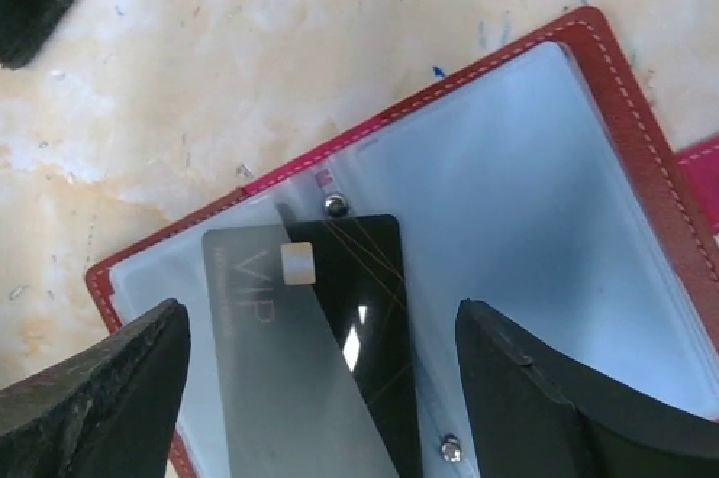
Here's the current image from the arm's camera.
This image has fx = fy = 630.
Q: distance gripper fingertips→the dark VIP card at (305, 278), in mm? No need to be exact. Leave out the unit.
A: 22
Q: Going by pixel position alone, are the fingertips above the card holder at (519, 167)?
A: no
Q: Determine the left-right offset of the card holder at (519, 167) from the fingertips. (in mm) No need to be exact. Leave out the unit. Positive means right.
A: +48
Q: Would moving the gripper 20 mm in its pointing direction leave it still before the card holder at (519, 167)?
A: yes
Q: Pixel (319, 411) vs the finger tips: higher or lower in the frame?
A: lower
